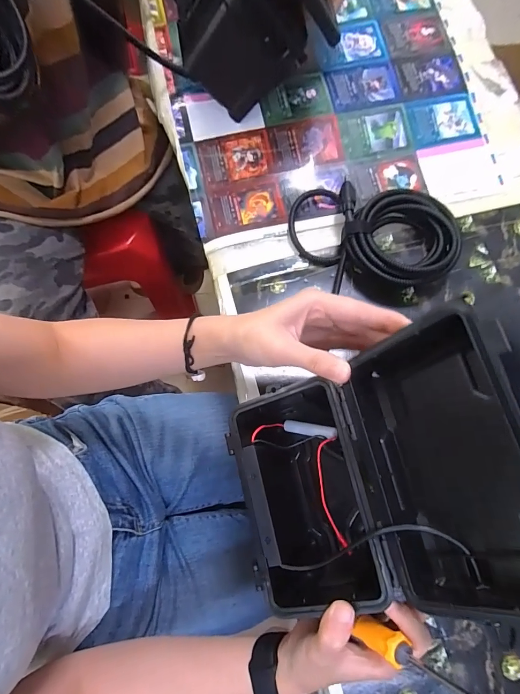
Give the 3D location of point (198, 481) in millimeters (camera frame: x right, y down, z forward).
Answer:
(-89, 203, 469)

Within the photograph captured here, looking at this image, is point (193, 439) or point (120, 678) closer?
point (120, 678)

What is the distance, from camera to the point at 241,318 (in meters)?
0.310

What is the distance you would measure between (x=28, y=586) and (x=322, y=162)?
0.538 m

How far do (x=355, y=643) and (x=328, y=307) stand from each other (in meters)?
0.265

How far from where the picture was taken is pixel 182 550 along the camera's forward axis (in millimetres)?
426

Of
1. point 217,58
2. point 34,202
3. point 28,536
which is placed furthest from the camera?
point 34,202

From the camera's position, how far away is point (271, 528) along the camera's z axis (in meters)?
0.259

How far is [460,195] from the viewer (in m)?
0.485

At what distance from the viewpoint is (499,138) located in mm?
523

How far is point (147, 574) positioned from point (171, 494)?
0.110 m

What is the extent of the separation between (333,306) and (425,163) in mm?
334

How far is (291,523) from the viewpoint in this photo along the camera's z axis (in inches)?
12.60

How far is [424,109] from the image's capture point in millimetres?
524

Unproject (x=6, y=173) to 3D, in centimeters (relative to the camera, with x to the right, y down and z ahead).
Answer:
(-39.1, -24.4, 60.6)

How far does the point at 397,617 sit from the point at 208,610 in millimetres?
295

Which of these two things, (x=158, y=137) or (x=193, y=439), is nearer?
(x=193, y=439)

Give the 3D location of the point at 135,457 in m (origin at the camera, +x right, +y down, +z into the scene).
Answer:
(-0.169, 0.159, 0.447)

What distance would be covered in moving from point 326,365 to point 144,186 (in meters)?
0.568

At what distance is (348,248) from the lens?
427 mm

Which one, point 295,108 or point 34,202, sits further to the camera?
point 34,202

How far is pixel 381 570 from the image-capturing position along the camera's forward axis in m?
0.213

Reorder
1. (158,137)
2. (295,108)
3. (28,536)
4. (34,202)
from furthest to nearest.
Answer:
(158,137) → (34,202) → (295,108) → (28,536)
